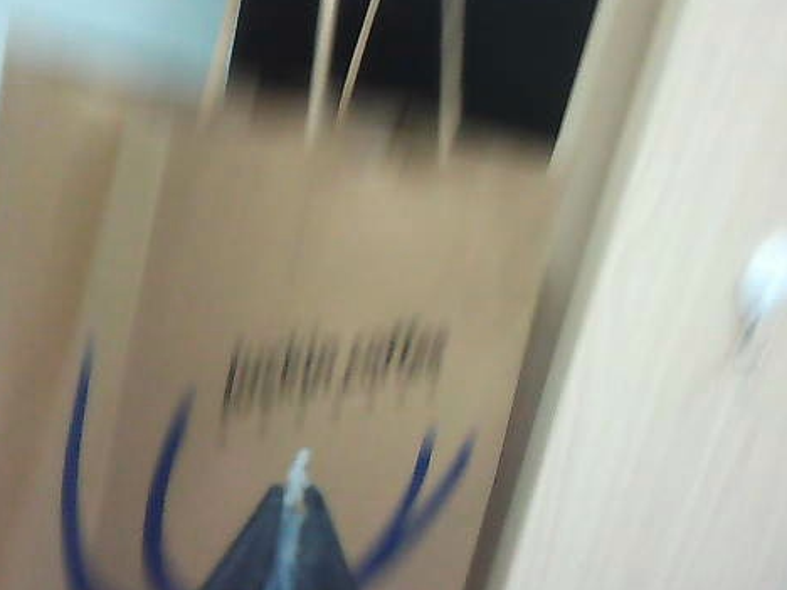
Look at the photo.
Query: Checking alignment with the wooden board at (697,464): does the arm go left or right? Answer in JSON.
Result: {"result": "right"}
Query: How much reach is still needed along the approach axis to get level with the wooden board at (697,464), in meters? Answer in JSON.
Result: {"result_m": 0.212}
